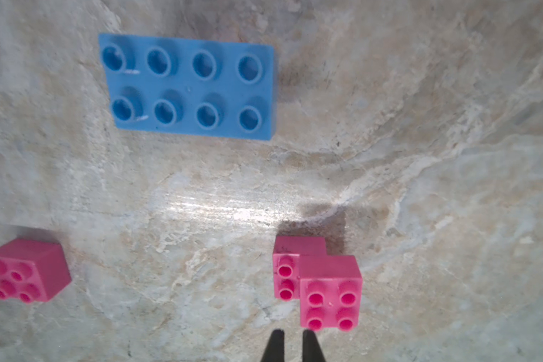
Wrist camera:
If I put my fingers on the left side of the pink square brick at x=28, y=271, from the camera's view, are they between the pink square brick at x=28, y=271 and the blue brick at x=184, y=86? Answer: no
Seen from behind a backlit sign showing this photo, does the blue brick at x=184, y=86 appear to the left or right of the pink square brick at x=28, y=271? Answer: left
In a re-render with exponential distance fog, which would show weaker contrast, the pink square brick at x=28, y=271 or the blue brick at x=184, y=86? Answer: the pink square brick
Moving at the same steady speed straight from the camera, which could the gripper reach last, the blue brick at x=184, y=86 or the pink square brick at x=28, y=271? Answer: the pink square brick
